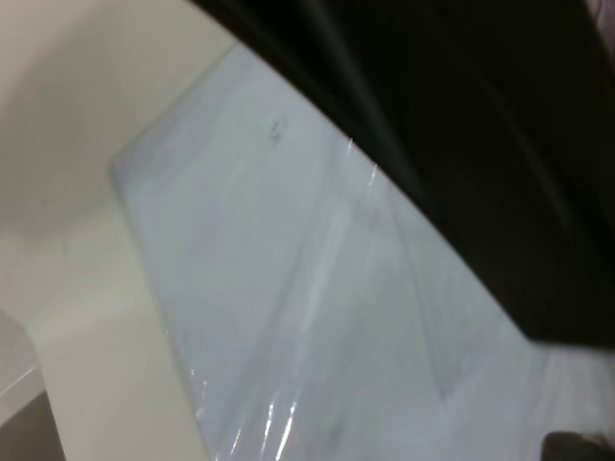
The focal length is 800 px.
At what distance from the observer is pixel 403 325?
0.889 ft

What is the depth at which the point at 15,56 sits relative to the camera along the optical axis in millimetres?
445

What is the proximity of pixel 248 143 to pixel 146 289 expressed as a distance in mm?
76

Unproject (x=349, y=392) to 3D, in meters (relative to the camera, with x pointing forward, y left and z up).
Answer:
(0.276, -0.014, -0.056)

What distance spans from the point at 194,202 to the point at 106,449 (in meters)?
0.110

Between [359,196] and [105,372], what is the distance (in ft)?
0.451

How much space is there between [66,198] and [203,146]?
8.5 centimetres

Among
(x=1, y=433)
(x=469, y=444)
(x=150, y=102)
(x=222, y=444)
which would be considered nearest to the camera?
(x=469, y=444)

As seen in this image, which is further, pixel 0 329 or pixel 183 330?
pixel 0 329

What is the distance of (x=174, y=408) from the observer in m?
0.317

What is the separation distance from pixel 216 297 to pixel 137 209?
0.066 m

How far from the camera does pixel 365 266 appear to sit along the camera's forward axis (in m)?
0.286

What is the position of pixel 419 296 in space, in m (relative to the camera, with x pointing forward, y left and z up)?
(0.271, -0.038, -0.022)

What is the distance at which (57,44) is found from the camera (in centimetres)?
42.6

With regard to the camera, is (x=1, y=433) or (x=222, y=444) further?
(x=1, y=433)

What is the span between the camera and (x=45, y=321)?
0.373 metres

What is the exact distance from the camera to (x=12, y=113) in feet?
1.420

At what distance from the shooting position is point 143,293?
1.126 feet

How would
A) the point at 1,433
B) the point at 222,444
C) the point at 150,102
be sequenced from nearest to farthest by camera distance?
the point at 222,444
the point at 150,102
the point at 1,433

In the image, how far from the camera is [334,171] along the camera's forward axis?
0.999ft

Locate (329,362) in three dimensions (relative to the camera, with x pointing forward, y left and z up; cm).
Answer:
(28.3, -0.8, -4.7)

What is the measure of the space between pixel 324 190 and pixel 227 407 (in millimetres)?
90

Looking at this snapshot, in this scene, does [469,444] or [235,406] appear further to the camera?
[235,406]
